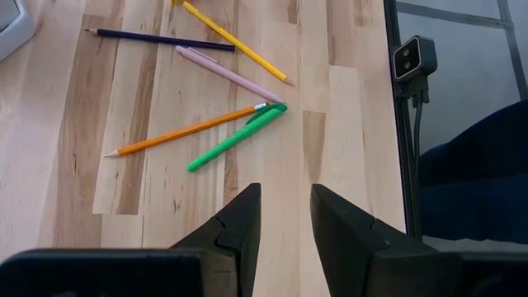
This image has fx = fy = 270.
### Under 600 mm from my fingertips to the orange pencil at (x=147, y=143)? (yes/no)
Yes

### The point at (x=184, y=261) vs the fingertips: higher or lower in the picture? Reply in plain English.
The point at (x=184, y=261) is lower in the picture.

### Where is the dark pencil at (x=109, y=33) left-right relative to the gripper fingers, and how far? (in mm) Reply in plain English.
Lining my fingers up with the dark pencil at (x=109, y=33) takes a sideways move of 197 mm left.

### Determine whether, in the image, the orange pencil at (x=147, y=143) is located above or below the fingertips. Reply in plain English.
The orange pencil at (x=147, y=143) appears above the fingertips in the image.

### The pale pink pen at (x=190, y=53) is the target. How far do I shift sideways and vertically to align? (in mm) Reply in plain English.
The alignment correction needed for the pale pink pen at (x=190, y=53) in the gripper's own frame is 104 mm left and 57 mm up.

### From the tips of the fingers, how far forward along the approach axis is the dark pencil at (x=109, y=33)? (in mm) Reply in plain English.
The dark pencil at (x=109, y=33) lies ahead of the gripper tips, along the gripper axis, by 246 mm.

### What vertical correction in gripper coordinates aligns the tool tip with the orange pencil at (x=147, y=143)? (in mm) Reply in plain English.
The up/down offset of the orange pencil at (x=147, y=143) from the tool axis, in the tool frame, is 38 mm down.

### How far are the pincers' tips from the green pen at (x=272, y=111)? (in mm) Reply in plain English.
Measured from the fingertips, the green pen at (x=272, y=111) is 226 mm away.

